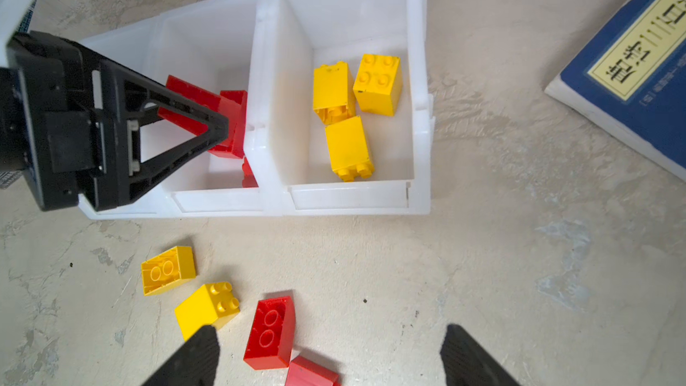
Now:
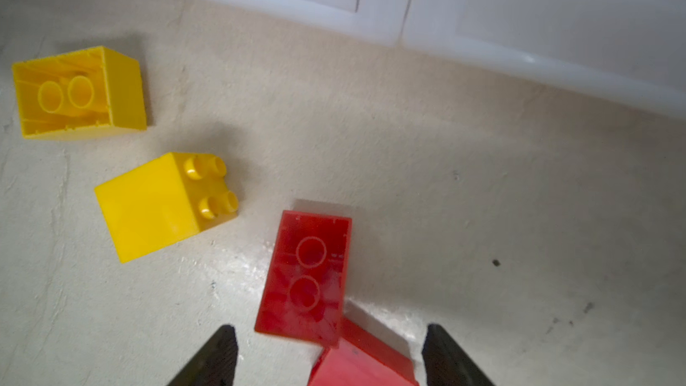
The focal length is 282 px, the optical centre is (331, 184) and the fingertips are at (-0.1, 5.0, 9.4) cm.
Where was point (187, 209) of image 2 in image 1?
[213, 309]
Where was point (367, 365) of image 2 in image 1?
[307, 377]
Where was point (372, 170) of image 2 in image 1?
[297, 268]
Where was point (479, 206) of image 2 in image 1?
[349, 273]
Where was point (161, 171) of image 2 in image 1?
[200, 293]
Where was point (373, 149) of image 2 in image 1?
[296, 258]
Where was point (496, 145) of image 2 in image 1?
[348, 240]
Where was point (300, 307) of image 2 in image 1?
[264, 345]
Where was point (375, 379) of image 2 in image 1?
[312, 385]
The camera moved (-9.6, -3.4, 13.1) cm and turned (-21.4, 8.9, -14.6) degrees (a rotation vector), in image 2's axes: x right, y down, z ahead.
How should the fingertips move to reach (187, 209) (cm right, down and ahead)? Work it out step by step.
Match in image 1: (213, 309)
Lens distortion: small, but non-square pixels can throw off triangulation
Depth ≈ 11.2 cm
Right of the camera = (x - centre x) · depth / focal length = (187 - 331) · 11.2 / 282 = -5.7 cm
Down from the camera = (y - centre y) · depth / focal length = (209 - 184) · 11.2 / 282 = 1.0 cm
Offset = (right, down, depth) - fingertips = (-5.7, 1.0, 11.2) - (-0.1, 5.0, 9.4) = (-5.6, -4.0, 1.8) cm
Would the fingertips close on that exact spot? no
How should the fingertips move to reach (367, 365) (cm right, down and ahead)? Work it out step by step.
Match in image 1: (307, 377)
Lens distortion: small
Without the rotation = (307, 377) rotated by (21.4, -8.9, 14.6) degrees = (239, 238)
Parallax in x = 239 - 367 = -128 px
Pixels from centre = 239 - 331 = -92 px
Depth = (focal length · move right - pixels from centre · move ahead) / parallax = (282 · (-9.6) - (-92) · 13.1) / (-128) = (-2707.2 - (-1205.2)) / (-128) = -1502 / (-128) = 11.7 cm
Right of the camera ≈ 1.5 cm
Down from the camera ≈ 7.0 cm
Offset = (right, down, depth) - fingertips = (1.5, 7.0, 11.7) - (-0.1, 5.0, 9.4) = (1.6, 2.0, 2.3) cm
Would the fingertips close on that exact spot? no
